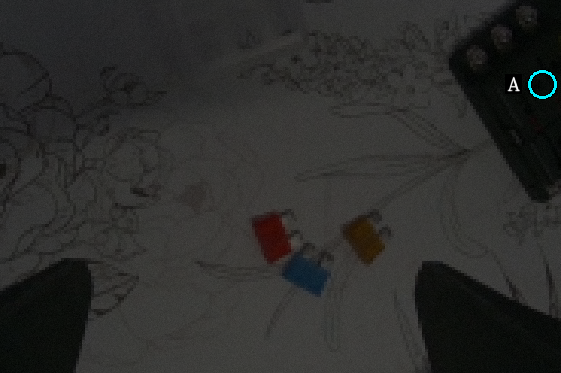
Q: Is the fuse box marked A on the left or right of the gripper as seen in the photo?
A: Right.
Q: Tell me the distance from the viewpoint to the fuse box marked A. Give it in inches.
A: 9.7 inches.
